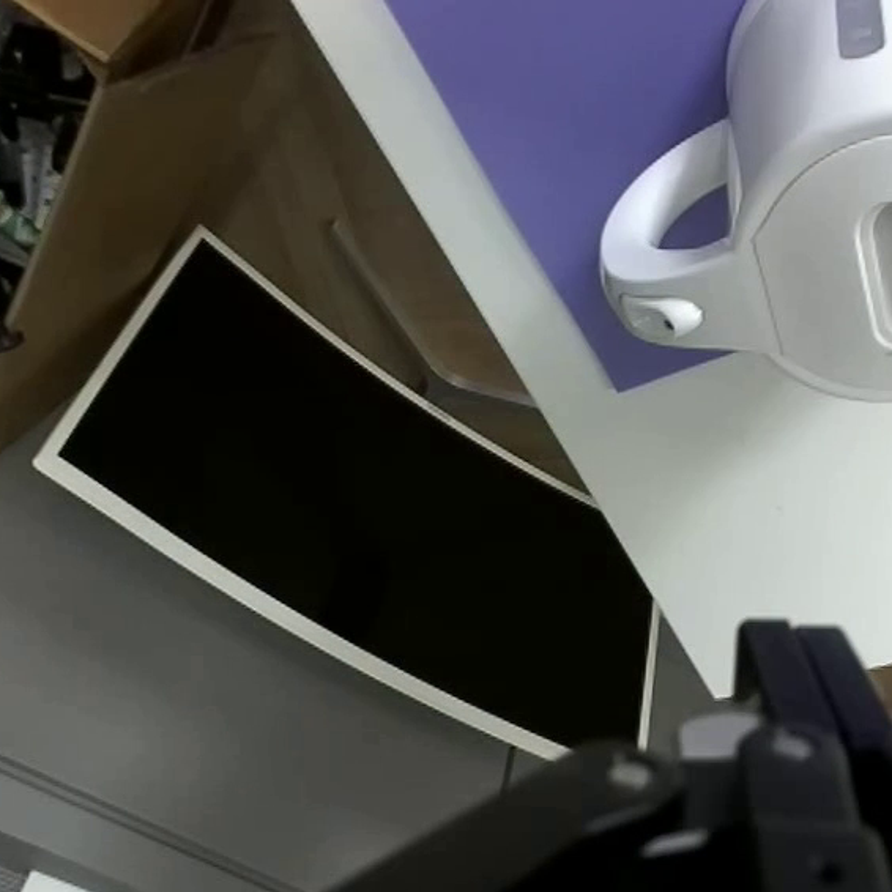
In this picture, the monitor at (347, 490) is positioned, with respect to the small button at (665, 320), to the left.
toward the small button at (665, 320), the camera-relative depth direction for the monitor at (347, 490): closer
